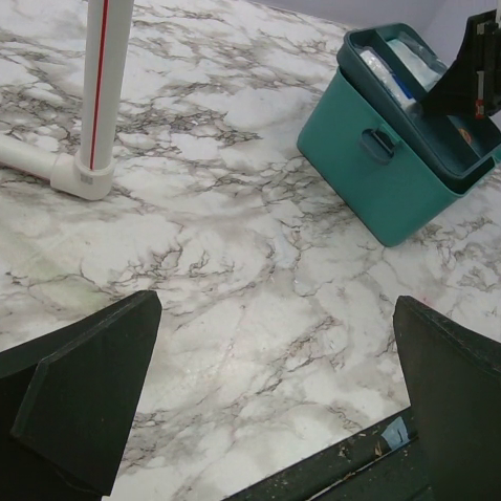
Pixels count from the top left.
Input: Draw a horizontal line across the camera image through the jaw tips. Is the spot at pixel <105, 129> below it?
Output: No
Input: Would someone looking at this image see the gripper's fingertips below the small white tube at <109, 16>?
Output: Yes
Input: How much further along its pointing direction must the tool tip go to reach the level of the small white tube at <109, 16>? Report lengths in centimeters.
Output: Roughly 18.5 centimeters
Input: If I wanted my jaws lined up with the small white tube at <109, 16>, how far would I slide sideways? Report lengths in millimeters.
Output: Left by 102 millimeters
